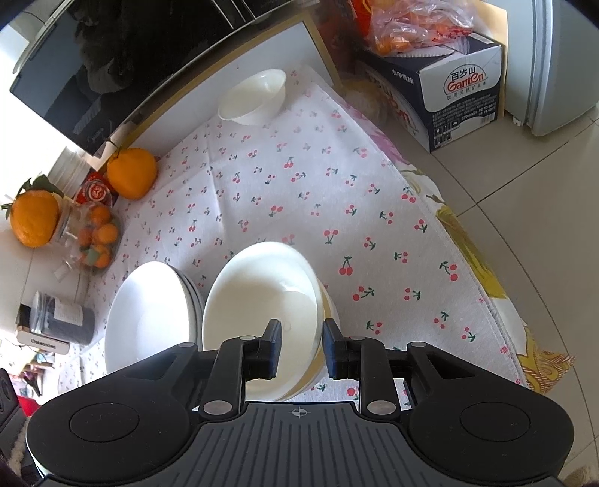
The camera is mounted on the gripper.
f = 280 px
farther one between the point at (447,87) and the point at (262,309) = The point at (447,87)
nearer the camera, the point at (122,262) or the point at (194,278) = The point at (194,278)
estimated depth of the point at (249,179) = 338 millimetres
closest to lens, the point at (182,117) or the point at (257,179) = The point at (257,179)
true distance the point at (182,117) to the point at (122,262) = 284 millimetres
